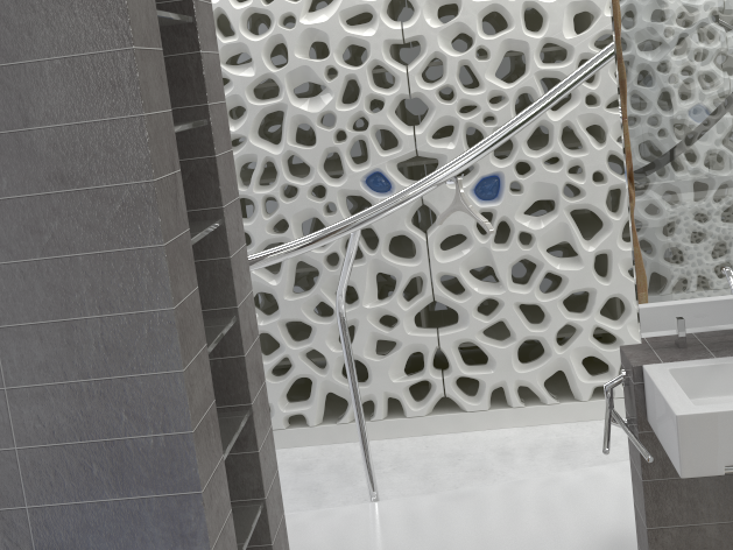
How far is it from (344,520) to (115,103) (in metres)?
2.39

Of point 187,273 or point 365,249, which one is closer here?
point 187,273

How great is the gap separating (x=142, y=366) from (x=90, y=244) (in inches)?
10.9

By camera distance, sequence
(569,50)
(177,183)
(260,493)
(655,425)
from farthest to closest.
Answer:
(569,50)
(260,493)
(655,425)
(177,183)

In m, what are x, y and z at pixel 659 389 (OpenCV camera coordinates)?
(0.70, 0.27, 2.49)

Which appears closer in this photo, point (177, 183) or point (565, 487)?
point (177, 183)

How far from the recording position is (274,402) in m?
5.29

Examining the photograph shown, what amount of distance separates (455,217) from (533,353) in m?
1.41

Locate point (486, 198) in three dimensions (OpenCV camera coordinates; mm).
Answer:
(585, -373, 5030)

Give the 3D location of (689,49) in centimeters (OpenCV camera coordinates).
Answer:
(83, -58, 264)

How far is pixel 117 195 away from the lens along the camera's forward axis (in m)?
2.09

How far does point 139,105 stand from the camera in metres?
2.05

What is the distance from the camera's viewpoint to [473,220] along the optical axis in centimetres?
503

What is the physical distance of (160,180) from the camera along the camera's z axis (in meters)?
2.12

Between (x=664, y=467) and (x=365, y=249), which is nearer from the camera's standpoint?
(x=664, y=467)

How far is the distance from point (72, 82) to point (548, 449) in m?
3.40

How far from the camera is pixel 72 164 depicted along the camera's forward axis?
6.84 feet

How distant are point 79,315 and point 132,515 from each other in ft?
1.47

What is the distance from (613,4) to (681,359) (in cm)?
93

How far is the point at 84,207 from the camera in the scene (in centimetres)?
210

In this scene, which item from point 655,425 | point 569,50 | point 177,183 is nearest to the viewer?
point 177,183

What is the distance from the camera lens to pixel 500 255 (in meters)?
5.05

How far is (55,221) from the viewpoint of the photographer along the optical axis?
211 cm
